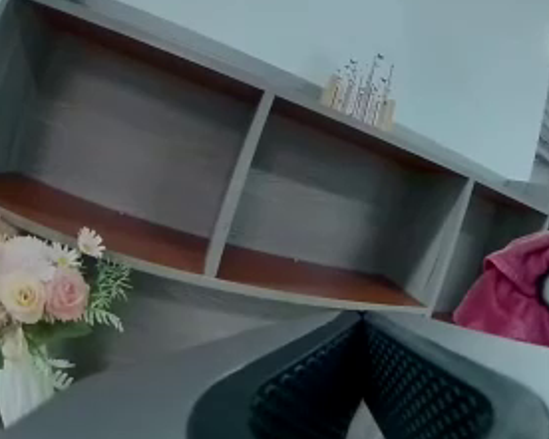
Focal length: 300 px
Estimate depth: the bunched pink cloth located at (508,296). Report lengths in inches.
5.8 inches from the camera.

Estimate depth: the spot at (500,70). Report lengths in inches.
18.9 inches from the camera.

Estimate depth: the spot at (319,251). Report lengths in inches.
19.4 inches from the camera.

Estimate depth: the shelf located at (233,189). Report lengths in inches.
12.8 inches from the camera.

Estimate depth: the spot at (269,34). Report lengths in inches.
15.9 inches from the camera.

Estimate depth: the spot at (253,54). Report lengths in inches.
16.0 inches from the camera.

